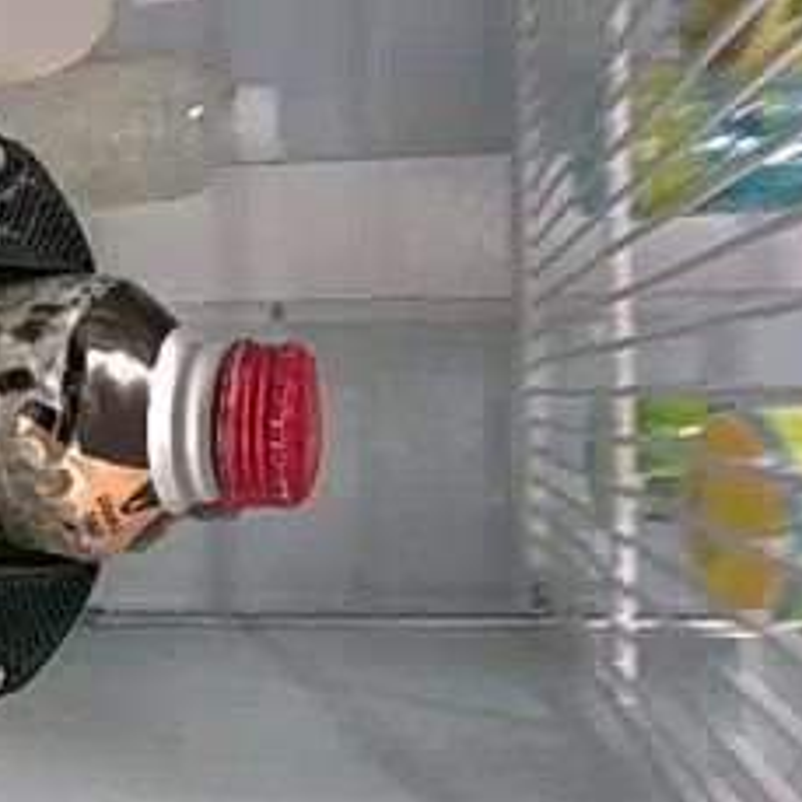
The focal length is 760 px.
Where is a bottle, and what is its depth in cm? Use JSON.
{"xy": [134, 124], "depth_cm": 29.4}
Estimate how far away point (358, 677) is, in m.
0.356
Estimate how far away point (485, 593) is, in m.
0.459
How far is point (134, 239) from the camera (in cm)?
47.1
